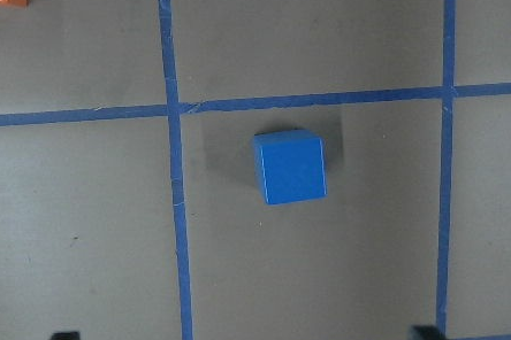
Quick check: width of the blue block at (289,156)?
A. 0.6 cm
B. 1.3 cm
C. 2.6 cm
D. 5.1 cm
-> D. 5.1 cm
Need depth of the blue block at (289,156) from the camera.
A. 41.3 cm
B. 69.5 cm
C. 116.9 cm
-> A. 41.3 cm
